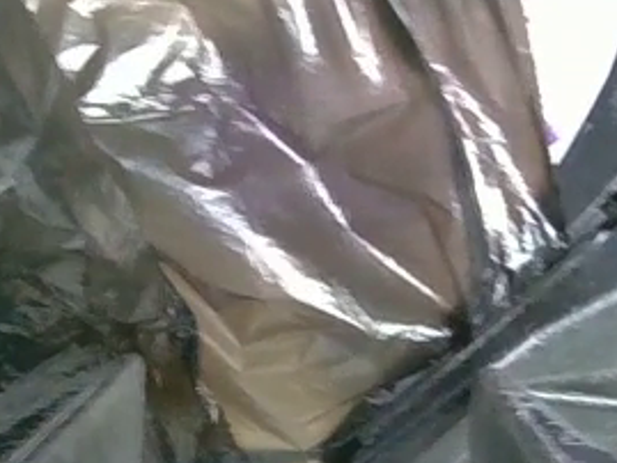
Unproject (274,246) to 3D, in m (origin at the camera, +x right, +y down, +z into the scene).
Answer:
(-0.005, 0.002, 0.137)

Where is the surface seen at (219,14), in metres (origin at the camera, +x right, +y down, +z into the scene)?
(-0.014, -0.033, 0.141)

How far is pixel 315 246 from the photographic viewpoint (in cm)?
14.0

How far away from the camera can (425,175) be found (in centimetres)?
15.0

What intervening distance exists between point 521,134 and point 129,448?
8.6 cm

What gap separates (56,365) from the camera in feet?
0.452

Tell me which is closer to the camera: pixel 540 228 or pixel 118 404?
pixel 118 404

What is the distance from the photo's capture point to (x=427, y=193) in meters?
0.150

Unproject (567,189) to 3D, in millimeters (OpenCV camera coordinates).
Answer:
(49, -8, 170)

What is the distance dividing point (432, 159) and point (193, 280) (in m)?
0.046

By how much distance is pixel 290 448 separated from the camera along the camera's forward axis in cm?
14.5

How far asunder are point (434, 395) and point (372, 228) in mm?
30

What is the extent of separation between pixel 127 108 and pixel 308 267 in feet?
0.117

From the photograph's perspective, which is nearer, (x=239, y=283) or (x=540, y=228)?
(x=239, y=283)

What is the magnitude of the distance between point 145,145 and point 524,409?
2.57 inches

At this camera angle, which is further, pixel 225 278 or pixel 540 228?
pixel 540 228

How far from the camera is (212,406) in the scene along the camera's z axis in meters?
0.137

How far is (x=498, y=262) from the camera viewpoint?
155 millimetres

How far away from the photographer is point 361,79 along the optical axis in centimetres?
14.7

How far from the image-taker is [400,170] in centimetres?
14.8

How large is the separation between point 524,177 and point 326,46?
4.3 centimetres
